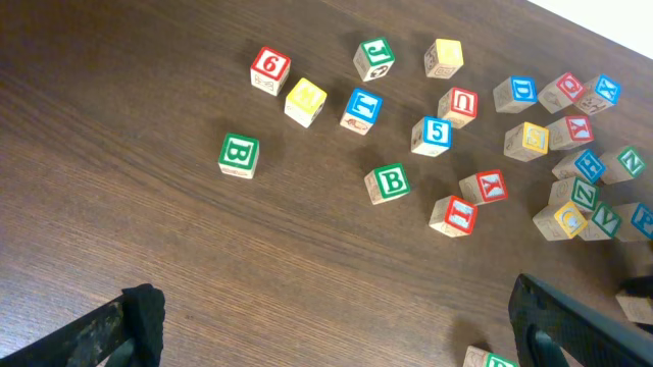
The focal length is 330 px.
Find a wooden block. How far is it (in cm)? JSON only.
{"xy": [526, 138], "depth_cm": 35.8}
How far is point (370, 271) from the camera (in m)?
0.324
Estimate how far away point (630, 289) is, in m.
0.356
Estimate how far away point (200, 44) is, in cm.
35.2
